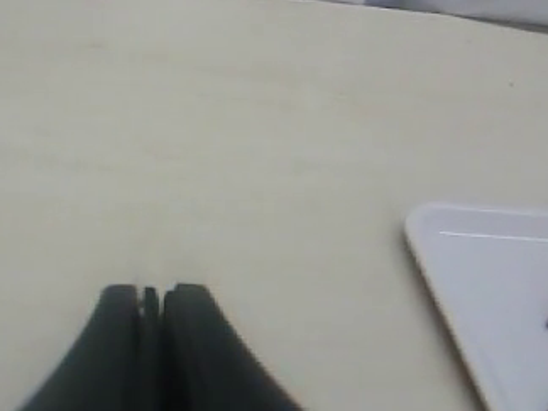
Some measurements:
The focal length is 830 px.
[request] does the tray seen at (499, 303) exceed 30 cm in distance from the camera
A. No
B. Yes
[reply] B
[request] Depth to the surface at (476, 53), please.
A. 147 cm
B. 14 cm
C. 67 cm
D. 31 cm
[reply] C
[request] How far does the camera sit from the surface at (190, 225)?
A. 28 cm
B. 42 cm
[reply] B
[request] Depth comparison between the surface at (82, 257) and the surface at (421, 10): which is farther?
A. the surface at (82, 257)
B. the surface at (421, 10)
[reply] B
